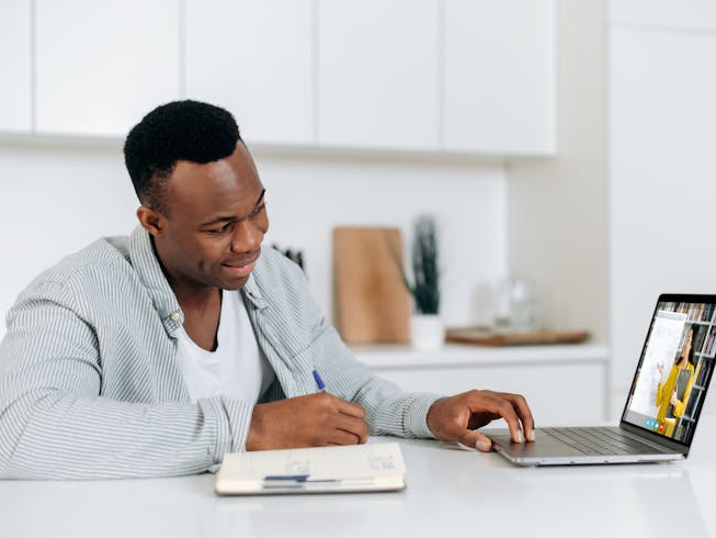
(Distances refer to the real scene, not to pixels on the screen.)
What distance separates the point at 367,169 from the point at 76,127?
1.08m

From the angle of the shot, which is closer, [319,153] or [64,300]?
[64,300]

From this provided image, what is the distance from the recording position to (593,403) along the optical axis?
3051 millimetres

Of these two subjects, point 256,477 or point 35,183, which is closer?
point 256,477

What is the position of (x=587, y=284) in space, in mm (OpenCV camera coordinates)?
(782, 54, 3161)

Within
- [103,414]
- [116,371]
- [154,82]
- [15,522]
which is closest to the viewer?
[15,522]

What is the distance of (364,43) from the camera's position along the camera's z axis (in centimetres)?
309

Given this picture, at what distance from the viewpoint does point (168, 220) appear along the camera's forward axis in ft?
5.04

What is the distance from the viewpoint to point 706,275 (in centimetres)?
317

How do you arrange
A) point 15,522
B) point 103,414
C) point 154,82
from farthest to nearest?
point 154,82 > point 103,414 > point 15,522

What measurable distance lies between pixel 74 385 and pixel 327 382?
1.88ft

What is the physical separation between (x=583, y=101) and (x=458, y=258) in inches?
30.3

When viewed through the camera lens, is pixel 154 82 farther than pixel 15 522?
Yes

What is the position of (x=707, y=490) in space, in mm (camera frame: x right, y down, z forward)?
(430, 272, 1136)

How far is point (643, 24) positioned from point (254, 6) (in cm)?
129

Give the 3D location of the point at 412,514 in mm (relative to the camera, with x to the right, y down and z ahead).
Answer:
(59, 265, 1007)

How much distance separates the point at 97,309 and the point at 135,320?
11 centimetres

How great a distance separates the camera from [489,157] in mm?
3399

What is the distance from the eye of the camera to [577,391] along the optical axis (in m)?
3.04

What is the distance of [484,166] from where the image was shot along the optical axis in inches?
142

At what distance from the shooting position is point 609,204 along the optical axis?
120 inches

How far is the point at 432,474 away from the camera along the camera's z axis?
122 centimetres

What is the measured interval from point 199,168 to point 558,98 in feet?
6.93
